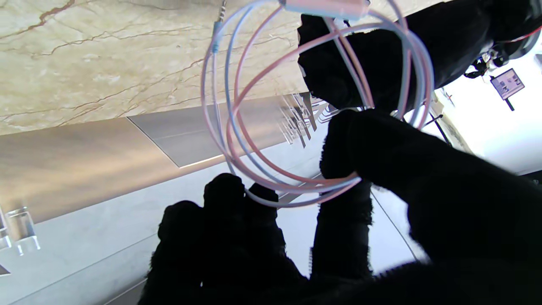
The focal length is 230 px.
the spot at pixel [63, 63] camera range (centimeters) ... 25.1
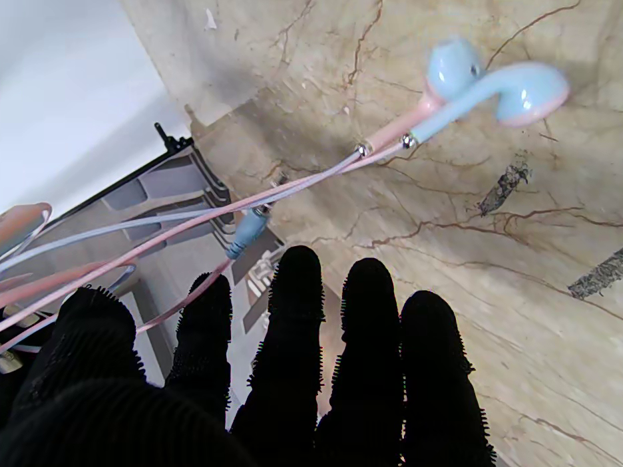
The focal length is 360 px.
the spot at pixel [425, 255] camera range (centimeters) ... 28.5
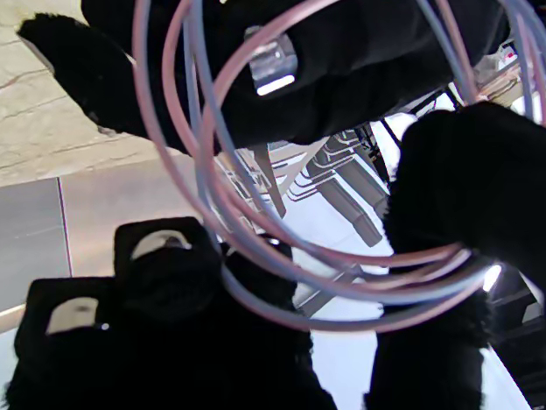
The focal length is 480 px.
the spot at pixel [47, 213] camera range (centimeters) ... 54.3
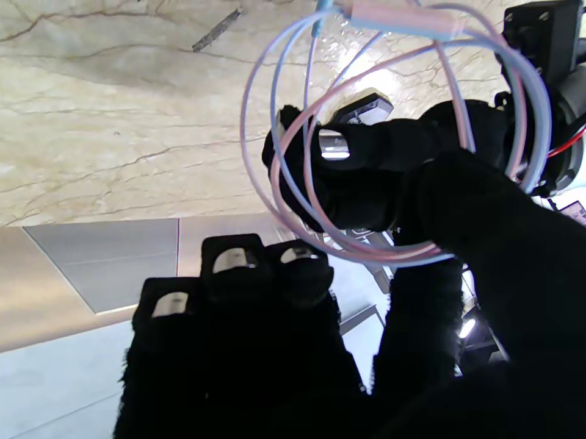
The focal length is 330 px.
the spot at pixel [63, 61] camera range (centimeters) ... 23.3
